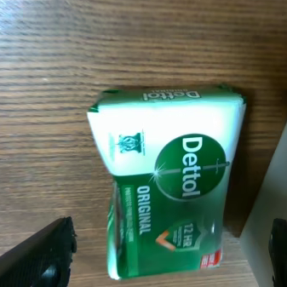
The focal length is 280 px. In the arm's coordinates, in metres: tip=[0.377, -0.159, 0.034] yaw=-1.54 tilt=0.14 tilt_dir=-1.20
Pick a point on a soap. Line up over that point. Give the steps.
Soap: at (169, 180)
Going straight down, the gripper lands at: (166, 205)
Error right in the image ≈ 0.000 m
Error up in the image ≈ 0.011 m
Image right, in the arm's axes = (cos(yaw), sin(yaw)) = (cos(-1.54), sin(-1.54)) = (0.031, -1.000)
Image up, in the arm's axes = (-sin(yaw), cos(yaw)) = (1.000, 0.031)
Move = error right * image right + error up * image up = 0.000 * (0.031, -1.000) + 0.011 * (1.000, 0.031) = (0.011, 0.000) m
Goal = tip + move = (0.377, -0.159) + (0.011, 0.000) = (0.388, -0.159) m
Distance to move = sqrt(0.011^2 + 0.000^2) = 0.011 m
Already lined up (within 0.02 m)? 0.011 < 0.02, so yes
